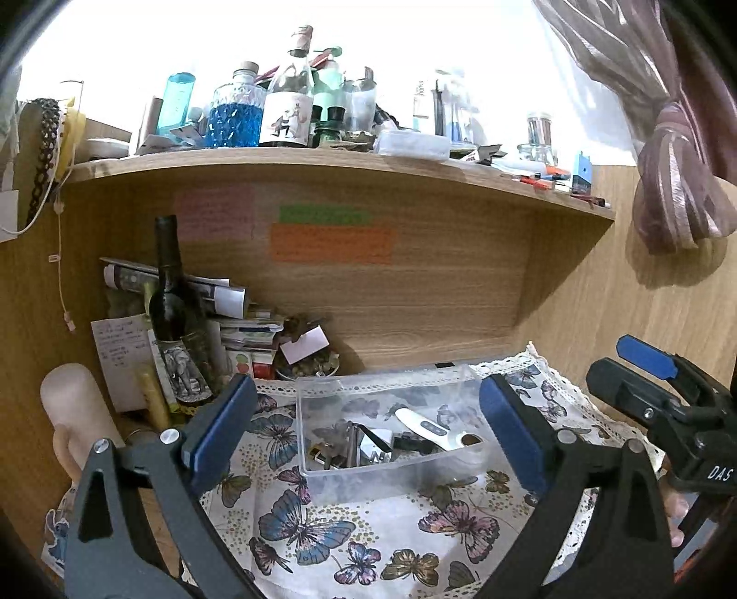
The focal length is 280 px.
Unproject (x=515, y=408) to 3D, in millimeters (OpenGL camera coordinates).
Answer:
(51, -38, -83)

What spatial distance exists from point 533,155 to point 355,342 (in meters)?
0.461

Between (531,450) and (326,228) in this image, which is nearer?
(531,450)

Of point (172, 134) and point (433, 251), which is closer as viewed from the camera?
point (172, 134)

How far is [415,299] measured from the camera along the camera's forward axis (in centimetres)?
52.2

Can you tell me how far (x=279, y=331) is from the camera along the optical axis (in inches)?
15.27

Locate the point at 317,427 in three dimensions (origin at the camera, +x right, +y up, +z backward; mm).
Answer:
(-71, -181, -359)

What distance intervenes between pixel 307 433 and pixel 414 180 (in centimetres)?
34.4

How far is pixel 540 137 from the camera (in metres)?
0.400

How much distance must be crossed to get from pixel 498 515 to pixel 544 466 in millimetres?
272

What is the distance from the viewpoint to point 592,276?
37.3 centimetres

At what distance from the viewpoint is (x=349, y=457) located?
286mm

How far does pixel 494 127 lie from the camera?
0.460 meters

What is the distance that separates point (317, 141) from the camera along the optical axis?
0.869 feet

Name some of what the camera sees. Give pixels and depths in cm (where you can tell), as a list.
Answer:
- dark wine bottle (173, 318): 25.4 cm
- clear plastic box (392, 477)
- butterfly-print cloth (323, 530): 20.9 cm
- shelf (323, 159): 21.8 cm

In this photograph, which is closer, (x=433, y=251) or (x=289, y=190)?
(x=289, y=190)

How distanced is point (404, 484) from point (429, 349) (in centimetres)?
33.9

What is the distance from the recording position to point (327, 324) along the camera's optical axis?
49.9 cm
